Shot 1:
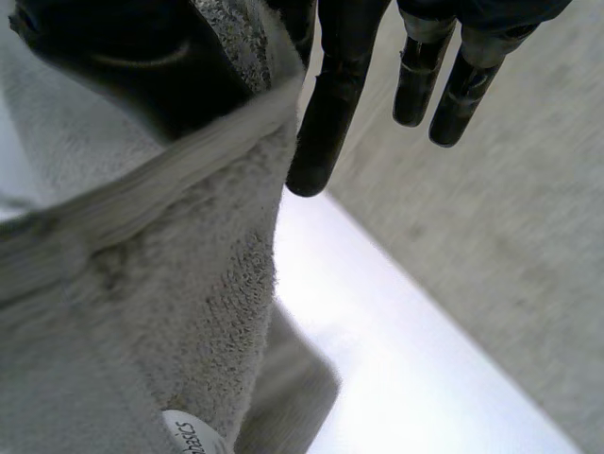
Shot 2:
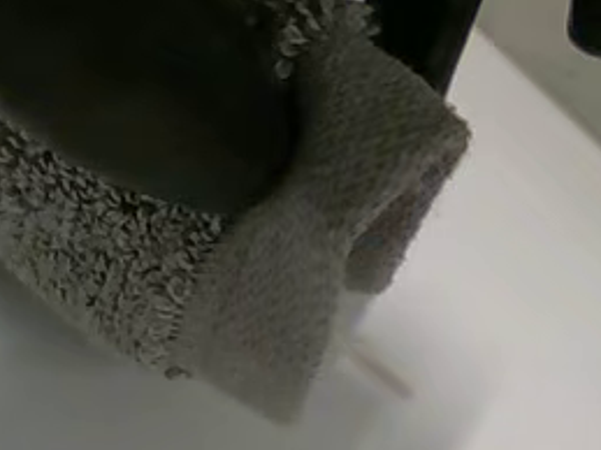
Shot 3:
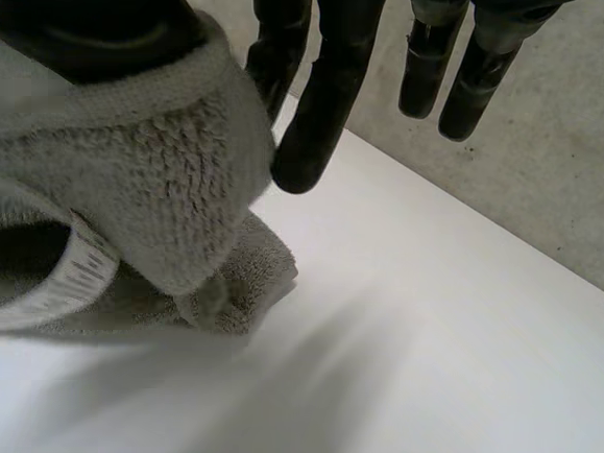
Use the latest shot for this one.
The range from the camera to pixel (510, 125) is 24.1 inches.
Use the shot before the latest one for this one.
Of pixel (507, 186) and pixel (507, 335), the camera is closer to pixel (507, 335).
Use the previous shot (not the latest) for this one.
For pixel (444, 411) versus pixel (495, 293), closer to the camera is pixel (444, 411).
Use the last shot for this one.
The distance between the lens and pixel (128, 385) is 11.3 inches.
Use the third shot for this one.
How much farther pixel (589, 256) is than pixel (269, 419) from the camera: 11.5 inches.
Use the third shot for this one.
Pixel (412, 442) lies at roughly 13.1 inches from the camera.
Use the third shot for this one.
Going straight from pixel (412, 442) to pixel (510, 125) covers 19.0 inches.
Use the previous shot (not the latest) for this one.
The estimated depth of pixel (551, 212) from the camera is 20.9 inches.
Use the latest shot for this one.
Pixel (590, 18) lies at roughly 21.1 inches from the camera.
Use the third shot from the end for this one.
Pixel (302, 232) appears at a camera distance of 24.4 inches.
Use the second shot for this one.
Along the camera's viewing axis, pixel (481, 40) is 24.5 inches out.
